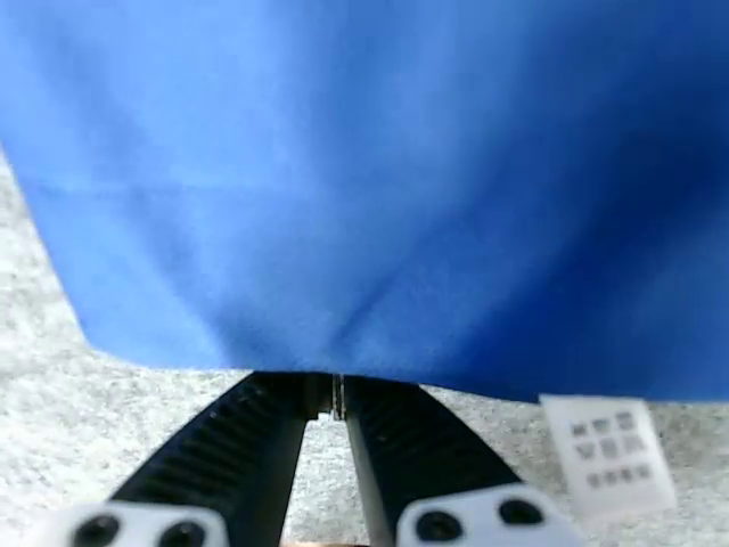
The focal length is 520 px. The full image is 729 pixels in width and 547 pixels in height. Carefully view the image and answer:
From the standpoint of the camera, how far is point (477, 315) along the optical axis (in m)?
0.118

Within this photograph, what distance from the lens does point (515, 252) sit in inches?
4.38

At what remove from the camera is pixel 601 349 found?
12.0cm

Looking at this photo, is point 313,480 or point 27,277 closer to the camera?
point 27,277

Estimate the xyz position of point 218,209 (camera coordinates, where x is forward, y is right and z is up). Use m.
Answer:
(0.108, -0.028, 0.012)

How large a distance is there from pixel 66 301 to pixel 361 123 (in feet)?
0.263

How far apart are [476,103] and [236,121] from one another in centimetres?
4.5

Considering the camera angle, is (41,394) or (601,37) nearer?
(601,37)

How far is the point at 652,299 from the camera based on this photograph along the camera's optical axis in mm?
112

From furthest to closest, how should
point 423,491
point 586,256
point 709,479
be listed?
point 709,479
point 586,256
point 423,491

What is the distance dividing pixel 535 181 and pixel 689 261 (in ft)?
0.120

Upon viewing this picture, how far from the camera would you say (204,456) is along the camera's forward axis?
9.0cm

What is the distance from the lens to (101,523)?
0.235ft

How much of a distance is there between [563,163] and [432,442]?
59 mm

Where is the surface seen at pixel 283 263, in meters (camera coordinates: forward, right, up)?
(0.114, -0.015, 0.001)

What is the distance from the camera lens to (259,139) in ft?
0.330

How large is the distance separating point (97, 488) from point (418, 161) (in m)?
0.152

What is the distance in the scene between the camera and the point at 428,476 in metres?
0.084

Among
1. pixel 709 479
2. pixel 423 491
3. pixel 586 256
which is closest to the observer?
pixel 423 491

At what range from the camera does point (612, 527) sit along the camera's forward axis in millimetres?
183

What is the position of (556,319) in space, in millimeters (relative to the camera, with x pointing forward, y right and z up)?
(118, 47, -12)

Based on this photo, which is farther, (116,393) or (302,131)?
(116,393)
